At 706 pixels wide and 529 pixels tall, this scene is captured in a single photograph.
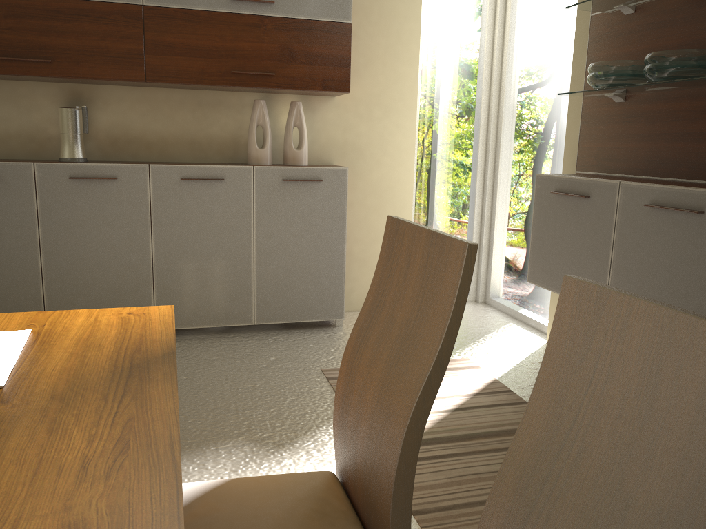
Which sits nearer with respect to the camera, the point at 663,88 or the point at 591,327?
the point at 591,327

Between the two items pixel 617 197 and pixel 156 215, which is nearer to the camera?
pixel 617 197

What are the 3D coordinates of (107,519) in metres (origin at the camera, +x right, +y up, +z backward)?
(-0.24, -0.25, -0.60)

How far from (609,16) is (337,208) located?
179 centimetres

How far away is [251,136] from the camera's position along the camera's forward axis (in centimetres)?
366

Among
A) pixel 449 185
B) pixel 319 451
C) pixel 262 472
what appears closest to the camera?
pixel 262 472

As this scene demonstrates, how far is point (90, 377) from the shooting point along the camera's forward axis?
3.12ft

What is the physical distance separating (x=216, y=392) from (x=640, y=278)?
1910 mm

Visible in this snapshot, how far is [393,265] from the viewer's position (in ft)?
3.84

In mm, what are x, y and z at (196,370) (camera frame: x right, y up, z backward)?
(-802, -541, -3127)

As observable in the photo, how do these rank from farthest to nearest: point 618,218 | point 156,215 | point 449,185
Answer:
point 449,185, point 156,215, point 618,218

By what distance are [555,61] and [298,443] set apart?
2788 mm

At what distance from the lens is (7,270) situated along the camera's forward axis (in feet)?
10.8

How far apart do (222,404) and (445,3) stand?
307 centimetres

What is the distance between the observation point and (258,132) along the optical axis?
387 centimetres

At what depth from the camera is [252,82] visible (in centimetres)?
348

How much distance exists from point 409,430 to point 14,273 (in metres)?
3.06

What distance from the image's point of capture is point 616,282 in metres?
2.57

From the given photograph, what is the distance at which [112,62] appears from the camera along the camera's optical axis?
3254 mm

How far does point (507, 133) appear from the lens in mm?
4306

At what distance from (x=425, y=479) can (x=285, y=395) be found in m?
0.90

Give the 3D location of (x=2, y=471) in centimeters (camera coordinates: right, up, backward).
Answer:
(-39, -23, -68)

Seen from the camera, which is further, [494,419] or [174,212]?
[174,212]
